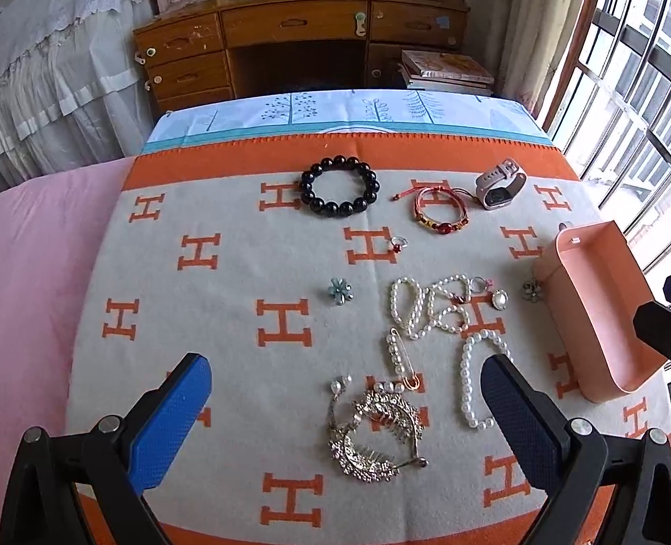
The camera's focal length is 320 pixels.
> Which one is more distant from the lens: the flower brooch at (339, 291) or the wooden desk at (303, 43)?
wooden desk
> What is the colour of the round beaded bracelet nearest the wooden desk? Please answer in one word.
Black
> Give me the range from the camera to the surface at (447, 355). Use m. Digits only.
0.252
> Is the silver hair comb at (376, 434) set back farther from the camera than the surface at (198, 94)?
No
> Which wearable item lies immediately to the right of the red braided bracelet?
A watch-like band lies immediately to the right of the red braided bracelet.
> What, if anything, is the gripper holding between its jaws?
The gripper is not holding anything between its jaws.
